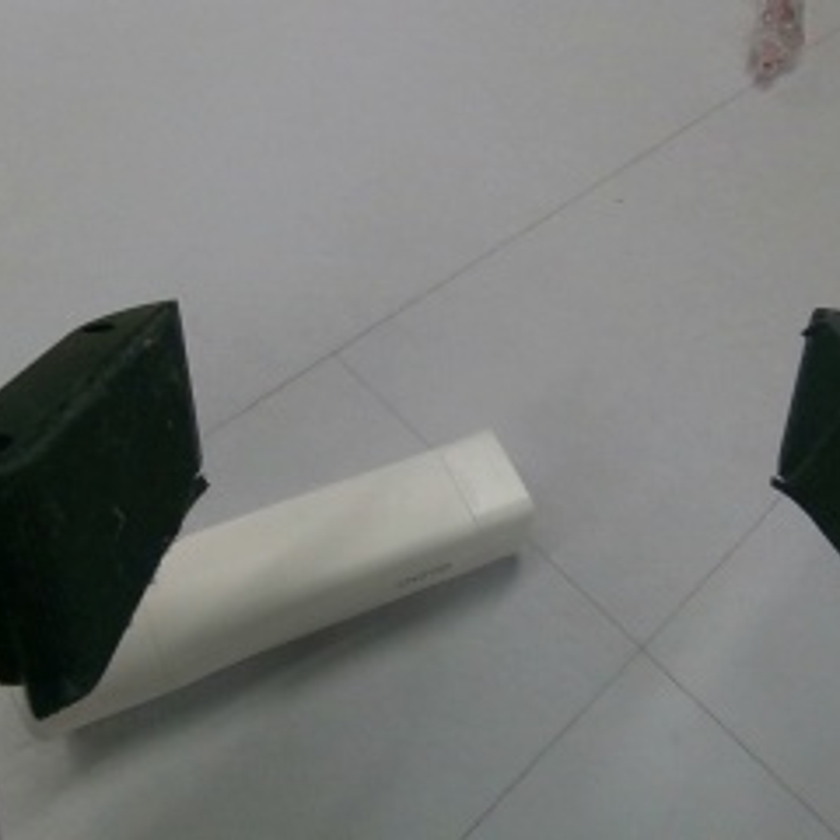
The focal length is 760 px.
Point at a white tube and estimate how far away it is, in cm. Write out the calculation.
Position in the image: (397, 530)
Edges: (241, 518), (290, 639)
Size in the image = √((290 - 241)² + (639 - 518)²) = 131 px
Actual size ≈ 2.2 cm
Depth = focal length × actual size / size in the image = 760 × 2.2 / 131 = 12.8 cm
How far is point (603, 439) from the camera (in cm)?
16.8
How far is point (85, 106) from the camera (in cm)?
22.3
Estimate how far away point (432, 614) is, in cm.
14.3
